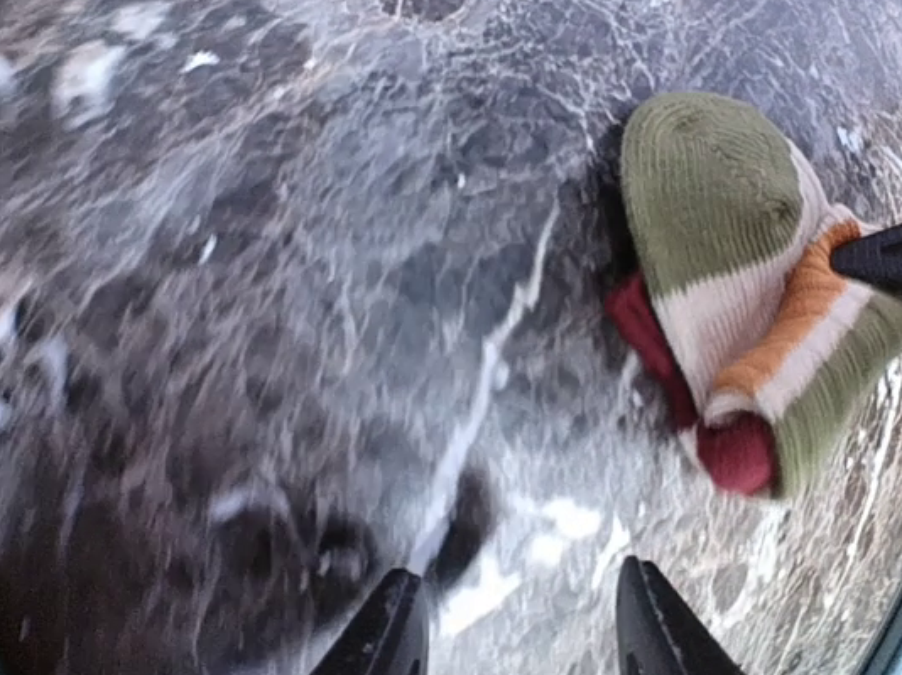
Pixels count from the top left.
Q: Estimate the gripper-frame move that brings the fingertips to the knitted sock at [728, 206]. [millimetres]
A: 49 millimeters to the right, 51 millimeters up and 63 millimeters forward
